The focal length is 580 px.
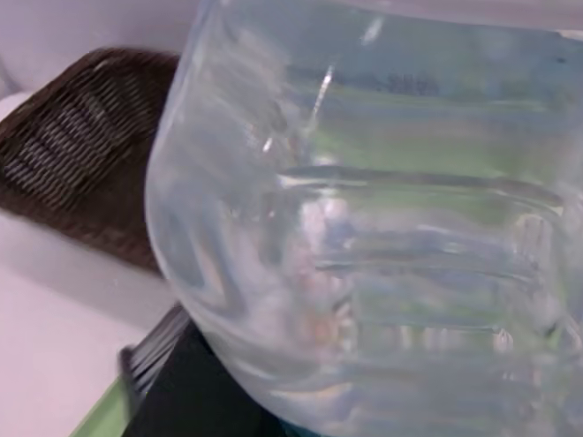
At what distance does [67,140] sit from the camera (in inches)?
22.67

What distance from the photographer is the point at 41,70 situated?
72.3cm

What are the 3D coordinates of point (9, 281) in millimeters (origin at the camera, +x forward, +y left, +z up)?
(558, 250, -56)

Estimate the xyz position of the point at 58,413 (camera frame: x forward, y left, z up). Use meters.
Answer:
(0.453, 0.168, -0.143)

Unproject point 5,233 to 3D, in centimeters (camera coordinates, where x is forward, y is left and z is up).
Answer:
(60.5, 27.5, -1.4)

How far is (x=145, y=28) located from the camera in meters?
0.563

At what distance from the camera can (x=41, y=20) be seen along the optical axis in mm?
647

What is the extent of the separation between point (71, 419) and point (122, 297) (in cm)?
10.7

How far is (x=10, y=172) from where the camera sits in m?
0.531

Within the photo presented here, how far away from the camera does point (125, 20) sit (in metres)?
0.569

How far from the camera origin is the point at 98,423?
1.432 ft

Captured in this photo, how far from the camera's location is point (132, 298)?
1.688 ft

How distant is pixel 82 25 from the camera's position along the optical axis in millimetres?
613
